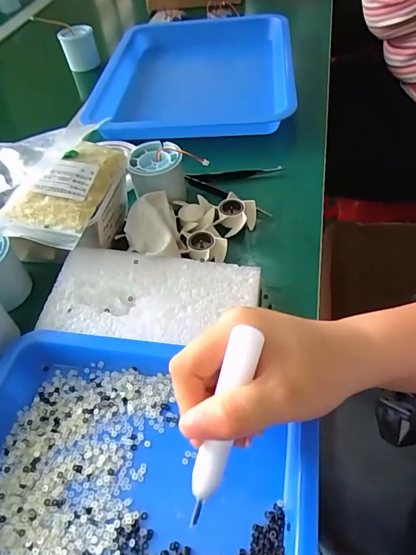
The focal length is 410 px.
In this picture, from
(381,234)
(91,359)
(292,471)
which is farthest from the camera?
(381,234)

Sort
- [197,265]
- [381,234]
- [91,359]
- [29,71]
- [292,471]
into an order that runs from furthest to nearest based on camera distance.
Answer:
[29,71] → [381,234] → [197,265] → [91,359] → [292,471]

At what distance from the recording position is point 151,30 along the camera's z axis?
661mm

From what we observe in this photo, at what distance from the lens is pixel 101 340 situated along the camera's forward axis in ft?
0.955

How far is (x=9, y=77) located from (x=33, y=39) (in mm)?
226

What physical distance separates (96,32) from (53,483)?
1439 mm

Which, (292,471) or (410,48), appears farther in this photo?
(410,48)

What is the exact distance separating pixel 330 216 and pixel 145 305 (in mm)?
1153

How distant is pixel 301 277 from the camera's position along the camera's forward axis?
1.150ft

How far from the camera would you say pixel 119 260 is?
0.337m

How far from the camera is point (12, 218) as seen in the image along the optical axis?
1.050ft

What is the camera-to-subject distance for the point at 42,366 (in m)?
0.304

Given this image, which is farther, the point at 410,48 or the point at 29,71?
the point at 29,71

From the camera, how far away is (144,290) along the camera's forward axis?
1.052ft

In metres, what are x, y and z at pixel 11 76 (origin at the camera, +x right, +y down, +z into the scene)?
(-0.568, -0.579, 1.171)

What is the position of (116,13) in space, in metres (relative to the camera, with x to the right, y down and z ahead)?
(-0.323, -0.927, 1.426)

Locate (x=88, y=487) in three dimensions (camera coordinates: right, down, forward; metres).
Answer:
(-0.073, 0.128, 0.248)

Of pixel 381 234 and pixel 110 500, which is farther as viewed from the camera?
pixel 381 234

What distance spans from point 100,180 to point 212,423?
23.5cm

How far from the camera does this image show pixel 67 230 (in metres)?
0.310

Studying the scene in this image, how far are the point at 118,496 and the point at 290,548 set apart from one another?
0.103 meters

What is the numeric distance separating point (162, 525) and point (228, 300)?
152mm

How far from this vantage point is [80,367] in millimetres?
303
